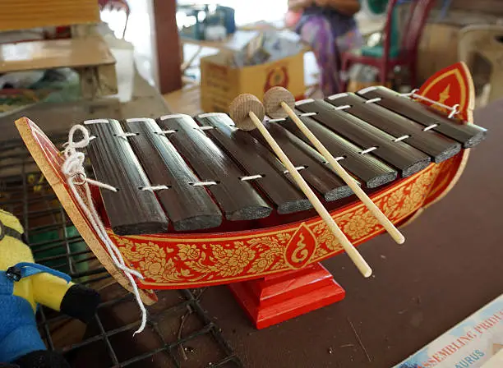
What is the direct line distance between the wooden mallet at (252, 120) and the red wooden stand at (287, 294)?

A straight line from the wooden mallet at (252, 120) to the red wooden stand at (287, 294) would be 14.6 cm long.

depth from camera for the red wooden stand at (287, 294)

The red wooden stand at (287, 294) is at a depth of 58.4 cm.

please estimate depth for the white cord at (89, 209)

Along the camera's viewing axis, the white cord at (89, 209) is 47.0 cm out.

